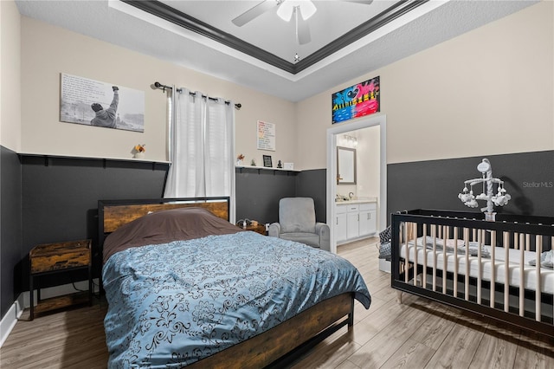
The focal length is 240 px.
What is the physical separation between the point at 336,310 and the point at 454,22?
3083 millimetres

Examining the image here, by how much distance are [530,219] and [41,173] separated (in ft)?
15.8

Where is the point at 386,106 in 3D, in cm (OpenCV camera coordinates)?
(155, -110, 344)

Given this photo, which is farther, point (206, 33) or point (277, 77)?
point (277, 77)

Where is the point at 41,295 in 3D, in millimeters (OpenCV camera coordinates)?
(-2399, 1135, 2479)

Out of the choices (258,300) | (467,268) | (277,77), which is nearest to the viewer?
(258,300)

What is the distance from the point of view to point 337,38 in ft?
10.2

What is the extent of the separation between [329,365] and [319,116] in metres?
3.74

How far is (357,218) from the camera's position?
202 inches

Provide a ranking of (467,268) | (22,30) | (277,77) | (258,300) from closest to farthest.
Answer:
1. (258,300)
2. (467,268)
3. (22,30)
4. (277,77)

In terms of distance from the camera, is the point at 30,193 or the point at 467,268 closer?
the point at 467,268

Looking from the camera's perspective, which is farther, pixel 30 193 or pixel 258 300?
pixel 30 193

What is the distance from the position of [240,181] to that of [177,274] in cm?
260

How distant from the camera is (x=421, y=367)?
5.17ft

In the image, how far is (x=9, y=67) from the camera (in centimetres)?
212

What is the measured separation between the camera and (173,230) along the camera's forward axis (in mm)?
2598

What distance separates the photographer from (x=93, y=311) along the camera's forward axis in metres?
2.32

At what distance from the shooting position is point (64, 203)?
2.62 metres

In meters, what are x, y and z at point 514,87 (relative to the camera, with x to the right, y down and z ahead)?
(2.37, -0.97, 2.42)

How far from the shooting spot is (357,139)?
603cm

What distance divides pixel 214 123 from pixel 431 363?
353 centimetres

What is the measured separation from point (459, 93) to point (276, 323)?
312 cm

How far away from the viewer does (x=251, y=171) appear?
13.7 feet
